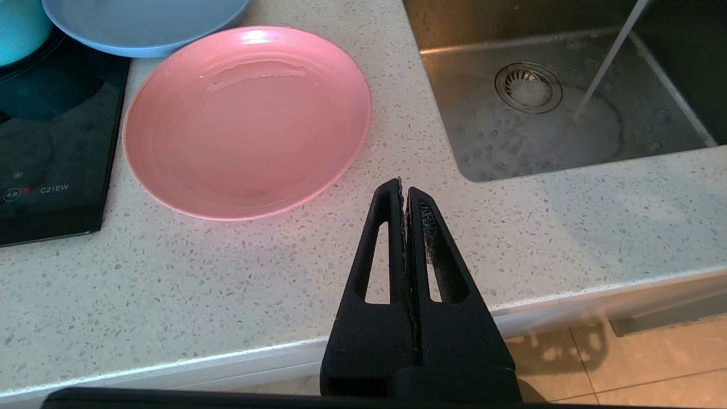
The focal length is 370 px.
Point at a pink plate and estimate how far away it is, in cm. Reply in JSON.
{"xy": [246, 122], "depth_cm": 33.9}
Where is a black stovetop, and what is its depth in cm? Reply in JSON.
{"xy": [51, 170], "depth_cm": 30.6}
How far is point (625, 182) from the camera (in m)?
0.29
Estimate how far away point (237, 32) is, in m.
0.35
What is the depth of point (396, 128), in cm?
31.8
